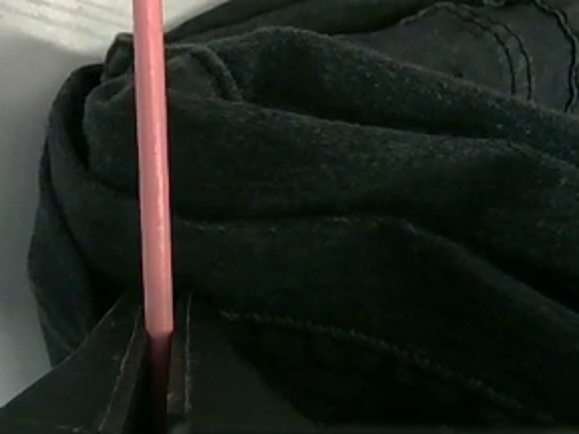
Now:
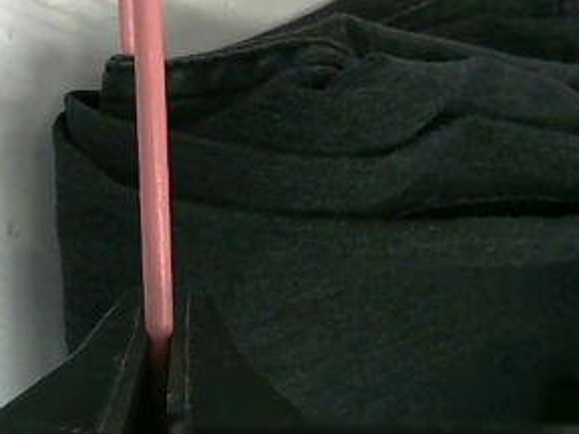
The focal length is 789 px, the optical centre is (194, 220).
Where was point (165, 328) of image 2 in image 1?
on the gripper
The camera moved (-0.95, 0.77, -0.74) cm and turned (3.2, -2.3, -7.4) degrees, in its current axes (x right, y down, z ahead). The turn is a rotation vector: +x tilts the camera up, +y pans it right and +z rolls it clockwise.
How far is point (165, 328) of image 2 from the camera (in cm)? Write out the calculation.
Match in image 1: it moves with the camera, so can't triangulate
Estimated depth ≈ 12.0 cm
